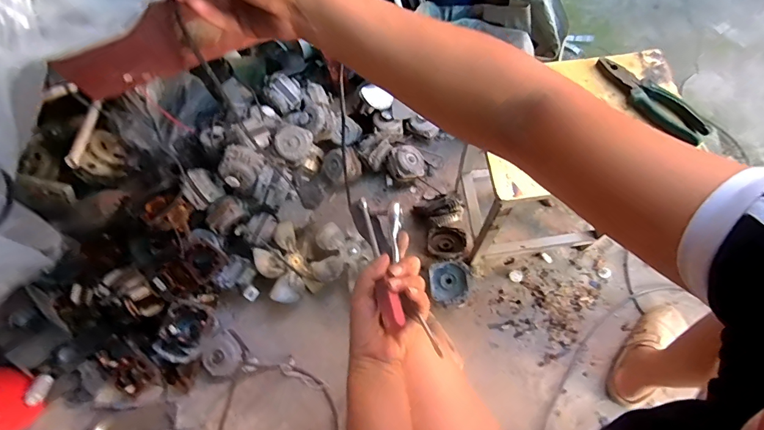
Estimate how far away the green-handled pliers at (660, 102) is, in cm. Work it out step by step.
Opposite edges: (597, 67), (710, 131)
Real size across the view ≈ 20.8 cm
Apparent size = √((710 − 597)² + (131 − 67)²) = 130 px
Focal length ≈ 410 px
Depth = focal length × real size ÷ apparent size = 410 × 20.8 ÷ 130 = 65.6 cm
